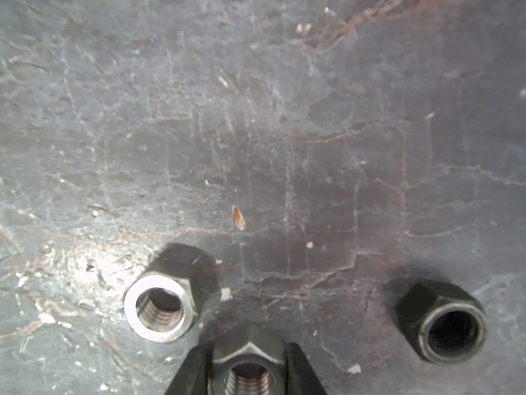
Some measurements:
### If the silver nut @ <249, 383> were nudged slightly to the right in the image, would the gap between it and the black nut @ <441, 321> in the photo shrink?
Yes

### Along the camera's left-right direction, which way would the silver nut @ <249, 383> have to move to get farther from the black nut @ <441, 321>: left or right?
Left

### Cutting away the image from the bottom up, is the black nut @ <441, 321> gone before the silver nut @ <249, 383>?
No

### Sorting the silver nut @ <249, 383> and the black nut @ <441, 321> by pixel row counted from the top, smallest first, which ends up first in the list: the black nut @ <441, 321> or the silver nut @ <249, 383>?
The black nut

